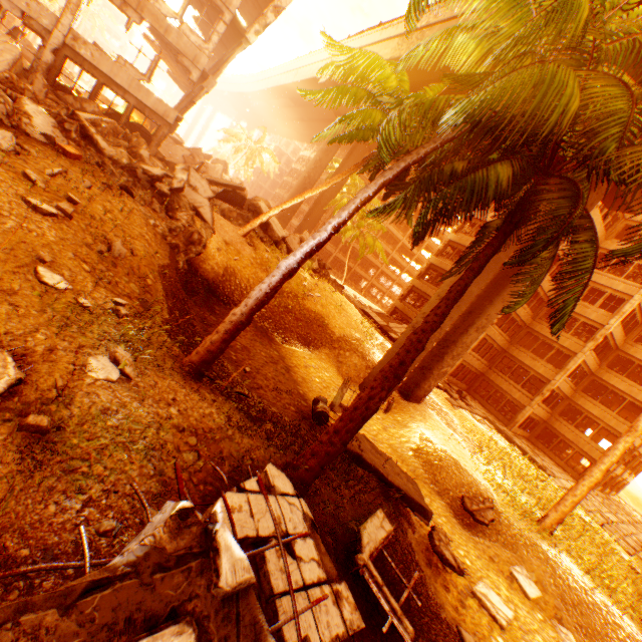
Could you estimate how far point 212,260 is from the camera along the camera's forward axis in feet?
47.7

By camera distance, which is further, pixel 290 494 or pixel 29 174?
pixel 29 174

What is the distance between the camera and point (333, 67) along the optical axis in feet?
41.4

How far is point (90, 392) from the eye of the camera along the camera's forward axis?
3912 millimetres

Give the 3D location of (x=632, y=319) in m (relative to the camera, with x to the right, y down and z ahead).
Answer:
(26.71, -0.13, 27.53)

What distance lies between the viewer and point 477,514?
460 inches

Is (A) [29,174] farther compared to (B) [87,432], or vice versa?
(A) [29,174]

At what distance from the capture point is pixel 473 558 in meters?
9.98

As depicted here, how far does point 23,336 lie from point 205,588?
3.74 metres

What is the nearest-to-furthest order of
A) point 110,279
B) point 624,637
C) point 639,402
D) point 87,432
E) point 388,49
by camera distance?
point 87,432 → point 110,279 → point 624,637 → point 388,49 → point 639,402

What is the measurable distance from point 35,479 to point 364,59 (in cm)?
1290

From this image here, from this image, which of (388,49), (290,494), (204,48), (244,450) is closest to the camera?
(290,494)

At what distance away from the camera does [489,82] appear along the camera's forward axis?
602 cm

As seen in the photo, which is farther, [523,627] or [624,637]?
[624,637]

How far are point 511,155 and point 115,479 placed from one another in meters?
9.77

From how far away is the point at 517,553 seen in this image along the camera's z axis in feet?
36.6

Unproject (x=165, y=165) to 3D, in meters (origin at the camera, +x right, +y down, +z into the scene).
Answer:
(-8.76, -8.76, 18.03)

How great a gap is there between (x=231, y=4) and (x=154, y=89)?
8030 cm

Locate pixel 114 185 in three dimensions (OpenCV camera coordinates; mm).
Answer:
(-6482, -4274, 10094)

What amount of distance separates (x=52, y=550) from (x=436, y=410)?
779 inches

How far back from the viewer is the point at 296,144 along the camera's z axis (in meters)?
76.4

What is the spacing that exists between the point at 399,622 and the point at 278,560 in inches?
118

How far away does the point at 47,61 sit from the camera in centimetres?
1401
